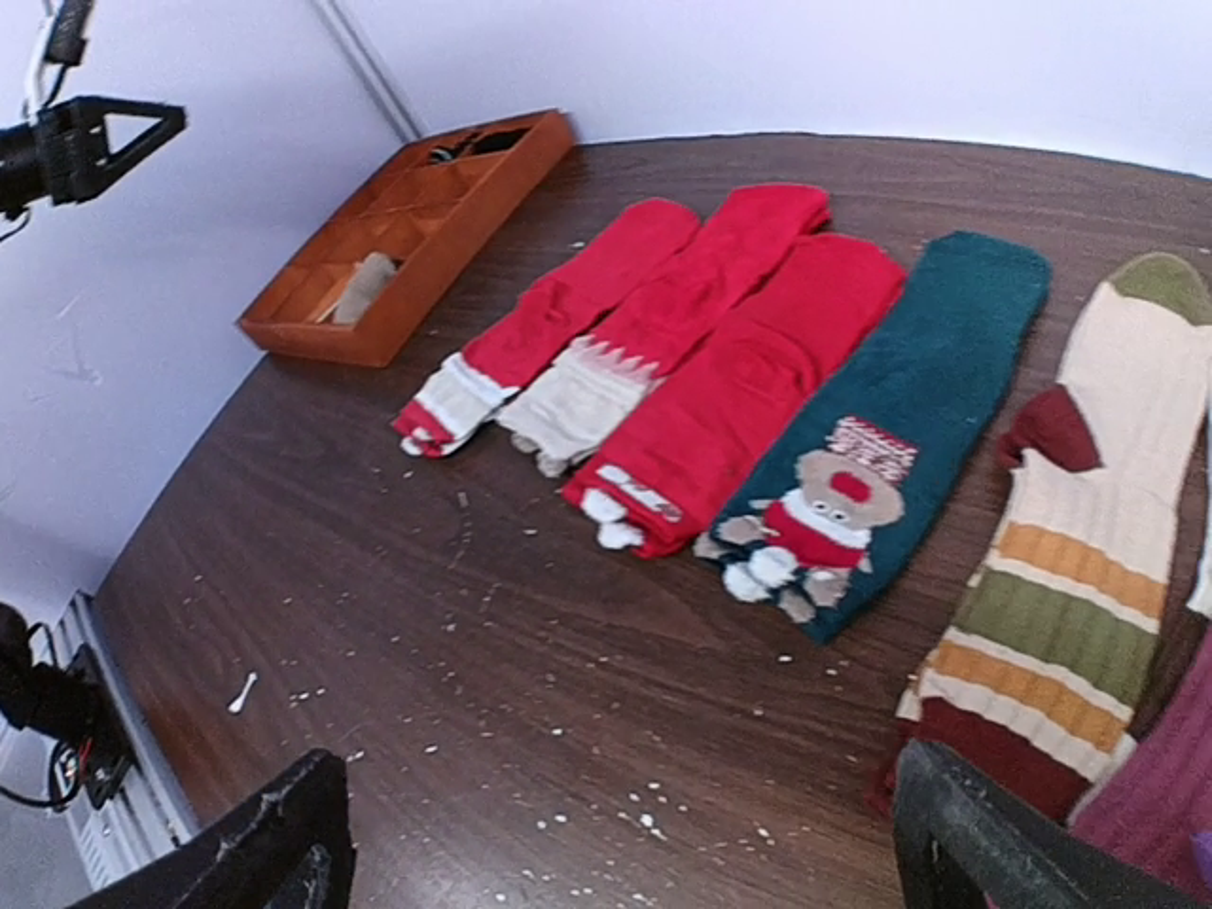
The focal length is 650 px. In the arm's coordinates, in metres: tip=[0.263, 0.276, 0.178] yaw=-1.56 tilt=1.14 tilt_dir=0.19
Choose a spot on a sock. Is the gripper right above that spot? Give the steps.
Sock: at (574, 294)
Spot straight below the gripper: (786, 846)
Offset right in the picture ≈ -0.093 m
Offset up in the picture ≈ 0.366 m
Picture right, in the arm's axes = (cos(yaw), sin(yaw)) = (cos(-1.56), sin(-1.56)) = (0.011, -1.000)
Picture up, in the arm's axes = (-sin(yaw), cos(yaw)) = (1.000, 0.011)
Move = offset right × picture right + offset up × picture up = -0.093 × (0.011, -1.000) + 0.366 × (1.000, 0.011) = (0.365, 0.097) m
New position = tip + move = (0.263, 0.276) + (0.365, 0.097) = (0.628, 0.373) m
Length of the move = √(0.365² + 0.097²) = 0.378 m
Lined up (within 0.02 m)? 0.378 ≥ 0.02, so no
